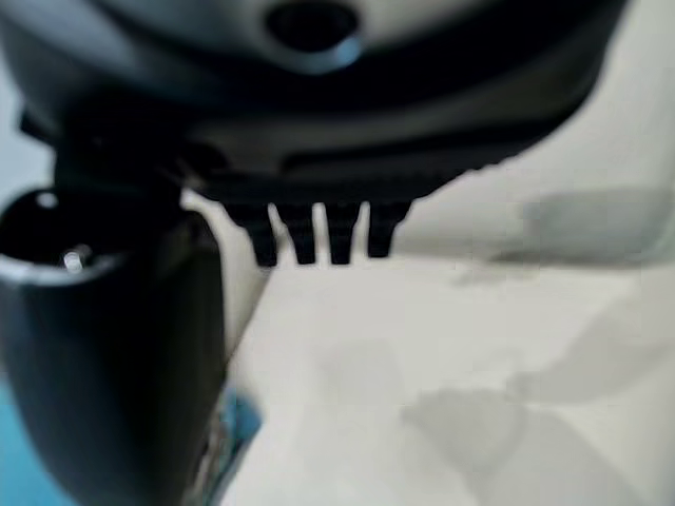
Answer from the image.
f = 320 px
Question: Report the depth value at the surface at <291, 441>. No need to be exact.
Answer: About 0.44 meters from the camera.

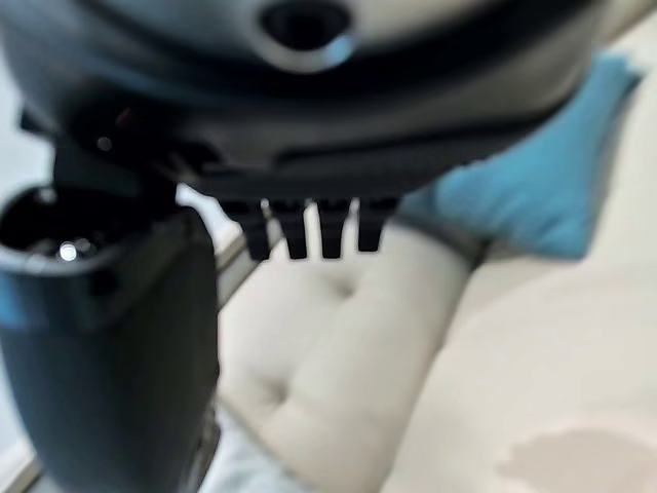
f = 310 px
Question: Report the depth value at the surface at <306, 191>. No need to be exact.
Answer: About 0.07 meters from the camera.

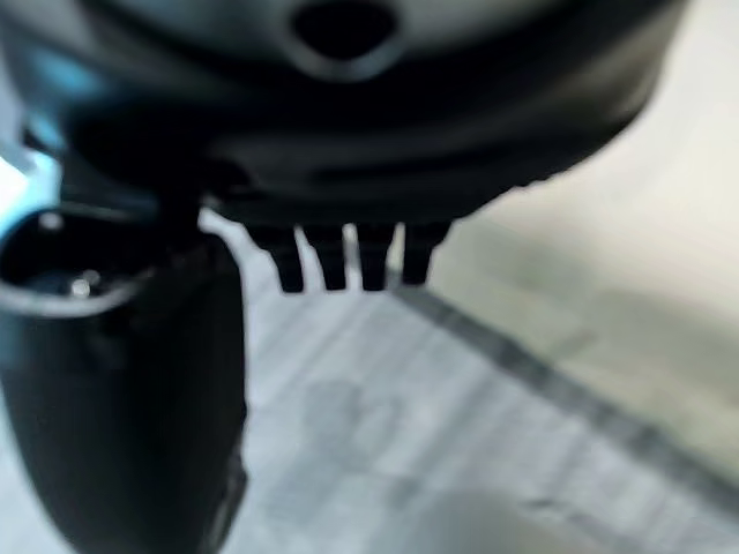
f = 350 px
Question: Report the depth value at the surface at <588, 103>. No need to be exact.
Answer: About 0.05 meters from the camera.

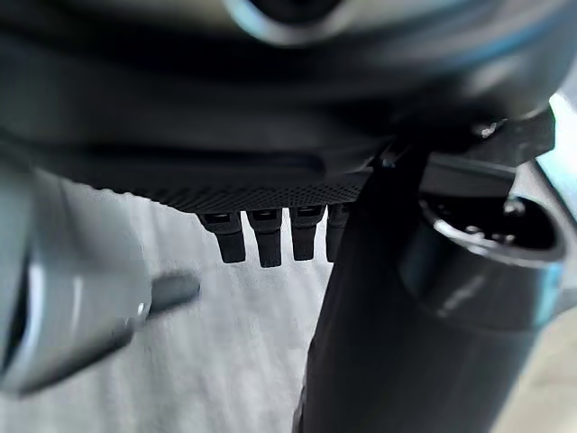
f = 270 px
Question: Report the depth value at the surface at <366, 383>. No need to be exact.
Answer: About 0.07 meters from the camera.

